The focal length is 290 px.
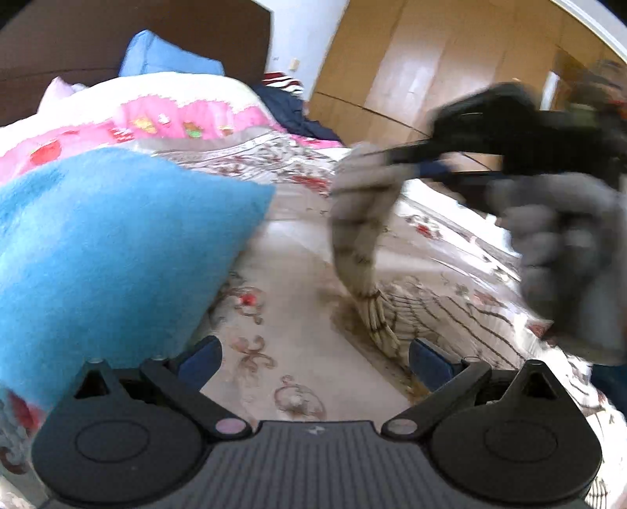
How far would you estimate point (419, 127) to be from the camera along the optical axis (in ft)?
6.096

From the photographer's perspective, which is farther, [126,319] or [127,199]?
[127,199]

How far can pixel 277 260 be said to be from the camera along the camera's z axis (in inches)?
11.99

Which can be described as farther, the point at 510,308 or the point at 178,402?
the point at 510,308

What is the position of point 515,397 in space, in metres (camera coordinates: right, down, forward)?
(0.056, 0.035, 0.062)

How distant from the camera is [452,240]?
0.626 meters

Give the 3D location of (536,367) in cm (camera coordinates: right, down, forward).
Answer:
(7.5, 3.3, 7.5)

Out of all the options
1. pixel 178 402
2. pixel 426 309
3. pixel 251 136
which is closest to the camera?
pixel 178 402

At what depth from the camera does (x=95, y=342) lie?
117 mm

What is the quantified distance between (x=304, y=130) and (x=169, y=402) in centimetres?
109.5

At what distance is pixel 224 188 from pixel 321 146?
83.6cm

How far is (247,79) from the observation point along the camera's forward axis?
104.3 centimetres

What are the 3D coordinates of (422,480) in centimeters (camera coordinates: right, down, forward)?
(2.0, 3.9, 4.2)

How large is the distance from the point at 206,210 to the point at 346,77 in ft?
7.222

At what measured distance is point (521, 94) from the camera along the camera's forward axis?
0.114 metres

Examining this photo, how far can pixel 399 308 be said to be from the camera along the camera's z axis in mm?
313

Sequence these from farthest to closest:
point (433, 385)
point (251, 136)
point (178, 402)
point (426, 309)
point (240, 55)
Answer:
point (240, 55) > point (251, 136) > point (426, 309) > point (433, 385) > point (178, 402)

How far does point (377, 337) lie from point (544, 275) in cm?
15.7

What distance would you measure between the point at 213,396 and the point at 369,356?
0.134 meters

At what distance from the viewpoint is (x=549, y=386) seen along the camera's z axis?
6.4 centimetres

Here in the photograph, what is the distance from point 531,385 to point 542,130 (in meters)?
0.144

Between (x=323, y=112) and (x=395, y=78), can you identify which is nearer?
(x=395, y=78)

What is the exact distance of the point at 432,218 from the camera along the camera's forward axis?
714mm
